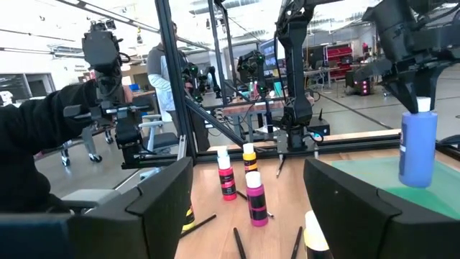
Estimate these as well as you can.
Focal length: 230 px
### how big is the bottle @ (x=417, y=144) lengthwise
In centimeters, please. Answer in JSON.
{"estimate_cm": 16.3}

